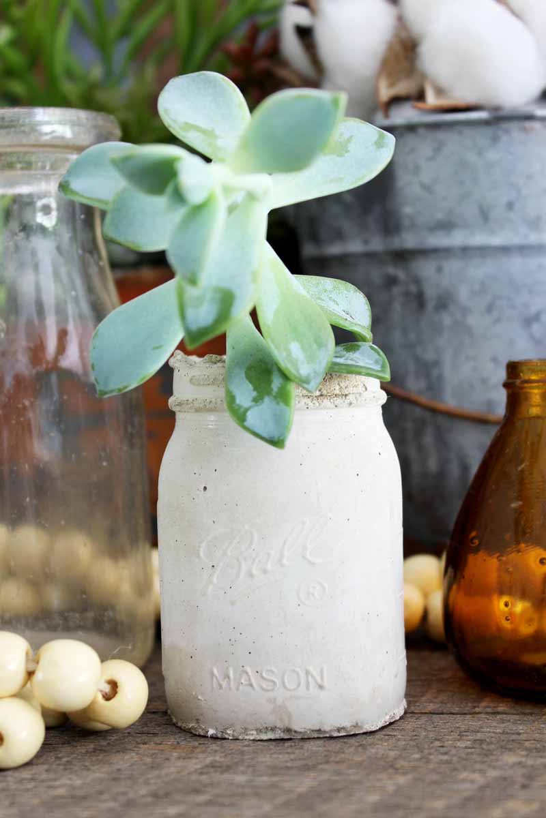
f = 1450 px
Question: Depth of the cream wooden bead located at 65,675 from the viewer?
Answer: 461 mm.

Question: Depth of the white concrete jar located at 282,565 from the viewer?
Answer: 461 mm.

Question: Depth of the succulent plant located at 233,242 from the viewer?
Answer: 430 mm.

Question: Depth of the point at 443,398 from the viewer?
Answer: 630 mm.

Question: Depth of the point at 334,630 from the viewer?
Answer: 465 mm.

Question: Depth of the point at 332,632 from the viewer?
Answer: 465 mm.

